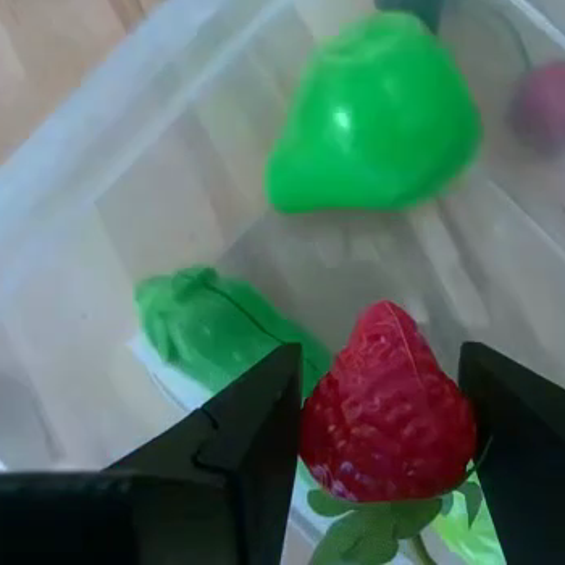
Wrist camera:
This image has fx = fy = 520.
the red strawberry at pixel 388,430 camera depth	8 cm.
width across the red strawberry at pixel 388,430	3 cm.
